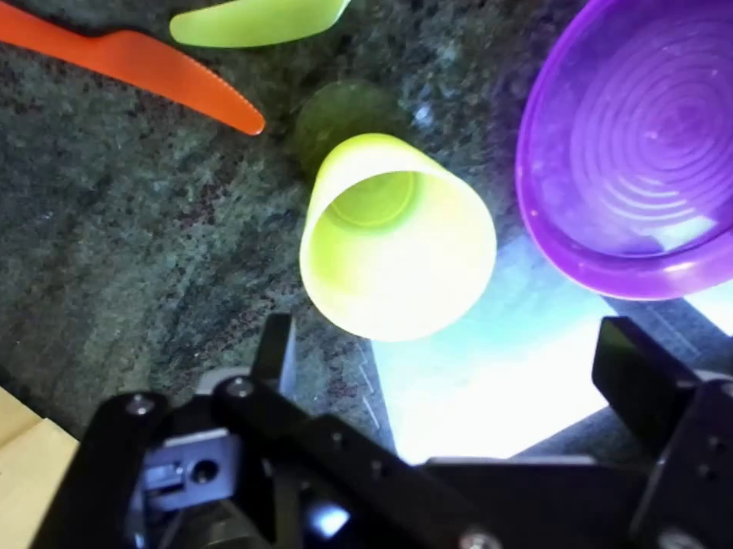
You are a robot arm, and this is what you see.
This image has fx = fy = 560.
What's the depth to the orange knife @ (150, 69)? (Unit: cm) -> 24.8
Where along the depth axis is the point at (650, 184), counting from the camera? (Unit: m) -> 0.313
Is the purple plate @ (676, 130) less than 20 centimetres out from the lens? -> no
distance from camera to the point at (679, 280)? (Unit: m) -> 0.337
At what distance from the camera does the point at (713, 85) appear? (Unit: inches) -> 11.4
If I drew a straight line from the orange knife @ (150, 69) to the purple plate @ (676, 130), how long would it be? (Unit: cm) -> 26.3
